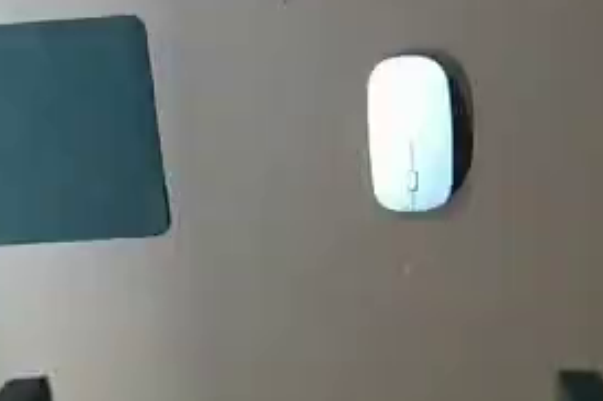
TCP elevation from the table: 45.1 centimetres
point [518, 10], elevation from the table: 0.0 centimetres
